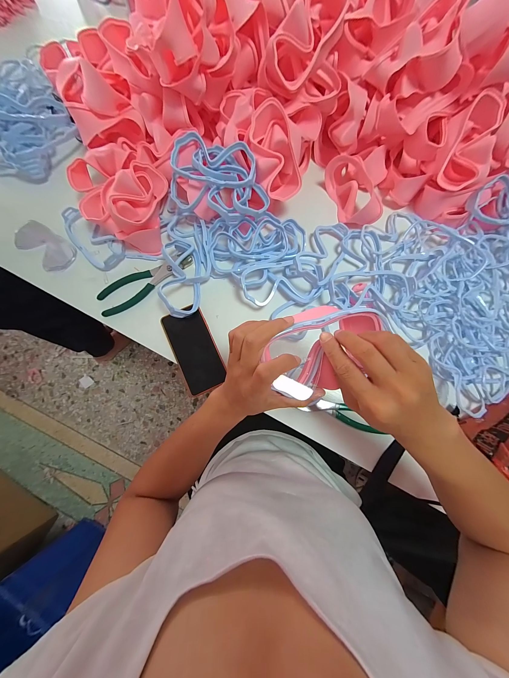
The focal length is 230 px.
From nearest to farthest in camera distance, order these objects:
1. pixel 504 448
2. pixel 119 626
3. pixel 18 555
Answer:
pixel 119 626 → pixel 504 448 → pixel 18 555

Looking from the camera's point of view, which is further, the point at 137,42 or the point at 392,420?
the point at 137,42

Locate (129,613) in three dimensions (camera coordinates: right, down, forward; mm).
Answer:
(-91, 201, 170)

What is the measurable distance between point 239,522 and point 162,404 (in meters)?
1.072

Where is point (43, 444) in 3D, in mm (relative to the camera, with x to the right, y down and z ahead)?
(-1054, 527, 1162)

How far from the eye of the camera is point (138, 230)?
46.5 cm

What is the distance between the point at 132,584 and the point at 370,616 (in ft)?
0.615

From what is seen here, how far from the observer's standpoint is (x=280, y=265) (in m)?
0.438

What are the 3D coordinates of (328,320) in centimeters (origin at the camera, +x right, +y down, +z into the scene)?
(7.8, -2.0, 24.6)

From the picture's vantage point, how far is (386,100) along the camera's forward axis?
42.6cm

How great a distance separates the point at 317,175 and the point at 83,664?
2.362 ft

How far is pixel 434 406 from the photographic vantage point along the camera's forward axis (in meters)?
0.203

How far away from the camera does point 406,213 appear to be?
1.651 ft

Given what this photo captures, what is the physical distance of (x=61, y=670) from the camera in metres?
0.144

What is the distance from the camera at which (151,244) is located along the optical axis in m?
0.481

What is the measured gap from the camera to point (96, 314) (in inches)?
17.73

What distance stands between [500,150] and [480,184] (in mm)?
78

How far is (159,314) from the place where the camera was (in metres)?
0.453

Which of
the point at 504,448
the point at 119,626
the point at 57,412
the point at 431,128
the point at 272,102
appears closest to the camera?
the point at 119,626

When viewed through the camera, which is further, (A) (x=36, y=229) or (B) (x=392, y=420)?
(A) (x=36, y=229)

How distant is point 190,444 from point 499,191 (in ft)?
2.271

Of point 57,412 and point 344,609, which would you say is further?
point 57,412

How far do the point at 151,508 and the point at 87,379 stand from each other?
47.20 inches
